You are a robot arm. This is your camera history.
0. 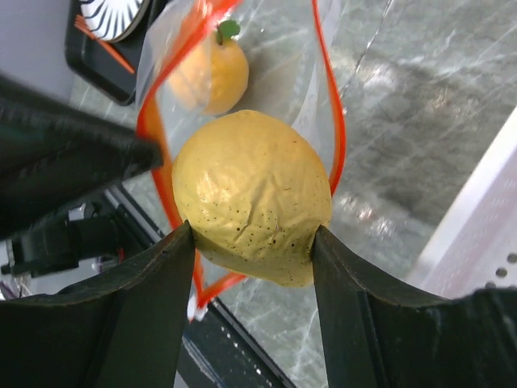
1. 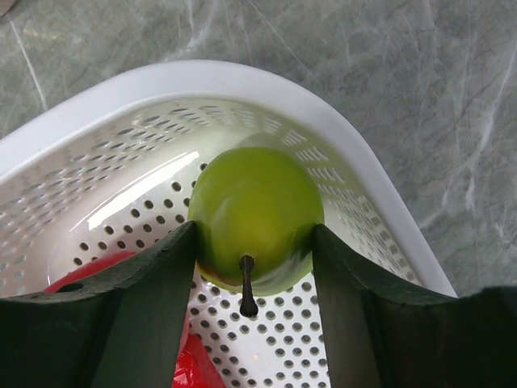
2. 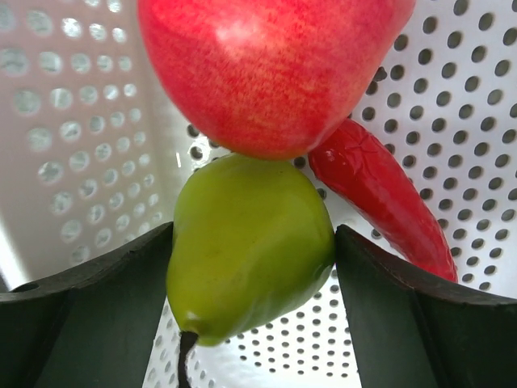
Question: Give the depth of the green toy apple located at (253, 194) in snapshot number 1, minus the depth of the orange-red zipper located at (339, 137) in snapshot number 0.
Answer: -14.7 centimetres.

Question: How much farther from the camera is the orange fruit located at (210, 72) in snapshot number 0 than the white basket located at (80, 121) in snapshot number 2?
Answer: 17.0 centimetres.

